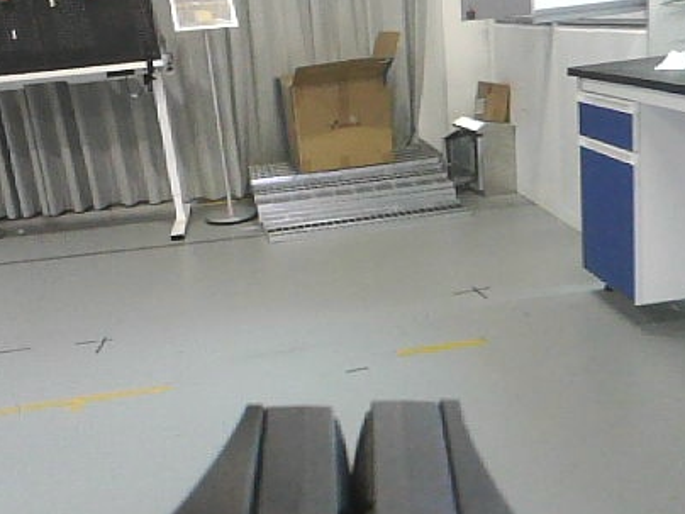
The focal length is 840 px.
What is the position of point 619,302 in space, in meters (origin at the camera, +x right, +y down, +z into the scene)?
(0.908, 0.150, 2.748)

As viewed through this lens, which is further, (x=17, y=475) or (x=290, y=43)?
(x=290, y=43)

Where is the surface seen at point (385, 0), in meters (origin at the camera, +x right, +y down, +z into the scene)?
(0.238, -1.407, 4.597)

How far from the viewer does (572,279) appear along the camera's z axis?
3.018 metres

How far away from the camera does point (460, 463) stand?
100 mm

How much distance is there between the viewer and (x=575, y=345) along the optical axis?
2.471 metres

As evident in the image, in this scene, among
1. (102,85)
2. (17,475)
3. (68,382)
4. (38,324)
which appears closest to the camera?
(17,475)

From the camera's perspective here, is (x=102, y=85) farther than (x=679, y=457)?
Yes

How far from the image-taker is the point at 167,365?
2604mm

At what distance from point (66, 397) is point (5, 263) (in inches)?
67.05

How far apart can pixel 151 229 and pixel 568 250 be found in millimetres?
2105

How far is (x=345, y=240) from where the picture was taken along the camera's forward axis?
379.4 centimetres

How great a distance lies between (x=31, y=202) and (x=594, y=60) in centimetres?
306.4

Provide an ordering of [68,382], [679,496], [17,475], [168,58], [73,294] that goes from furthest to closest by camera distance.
[168,58] > [73,294] > [68,382] > [17,475] > [679,496]

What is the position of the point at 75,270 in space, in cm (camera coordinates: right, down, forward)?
(-116.6, 5.9, 369.0)

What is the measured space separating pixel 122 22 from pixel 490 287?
2079mm

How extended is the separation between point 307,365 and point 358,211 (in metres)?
1.666

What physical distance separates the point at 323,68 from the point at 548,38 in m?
1.049

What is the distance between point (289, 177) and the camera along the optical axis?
13.822ft

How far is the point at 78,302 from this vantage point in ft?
10.712

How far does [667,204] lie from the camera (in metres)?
2.393

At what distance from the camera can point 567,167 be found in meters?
3.661

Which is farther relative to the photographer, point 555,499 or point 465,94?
point 465,94
